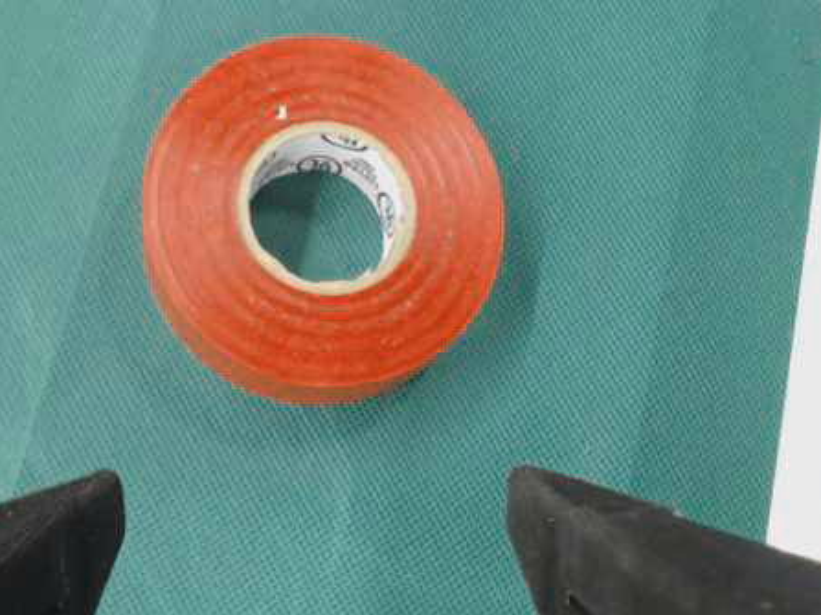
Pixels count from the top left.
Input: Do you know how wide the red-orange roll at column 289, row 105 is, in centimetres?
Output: Looks like 7.3 centimetres.
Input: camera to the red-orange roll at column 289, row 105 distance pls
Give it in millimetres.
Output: I'd estimate 241 millimetres.
